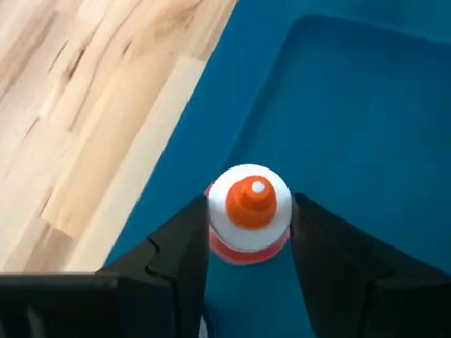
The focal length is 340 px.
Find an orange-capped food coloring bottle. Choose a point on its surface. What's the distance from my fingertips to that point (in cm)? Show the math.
Where the fingertips would meet: at (253, 213), depth: about 11.0 cm
Orange-capped food coloring bottle: at (248, 193), depth: about 9.6 cm
Ahead = object depth - fingertip depth = 9.6 - 11.0 = -1.4 cm
Right of the fingertips: about -0.3 cm
Down from the fingertips: about -0.8 cm
Straight-line distance = sqrt(ahead^2 + right^2 + down^2) = sqrt((-1.4)^2 + (-0.3)^2 + (-0.8)^2) = 1.6 cm
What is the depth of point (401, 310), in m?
0.050
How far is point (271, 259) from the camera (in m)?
0.192
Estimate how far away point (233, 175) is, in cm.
10.9
